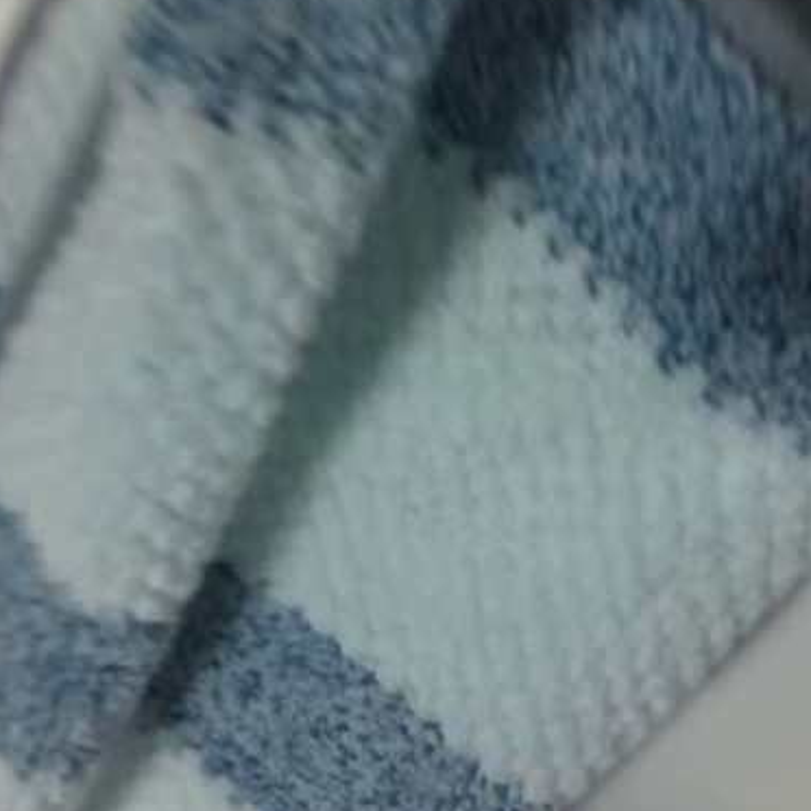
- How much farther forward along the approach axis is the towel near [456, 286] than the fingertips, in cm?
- 10.3 cm
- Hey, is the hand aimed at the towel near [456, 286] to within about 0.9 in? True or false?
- true
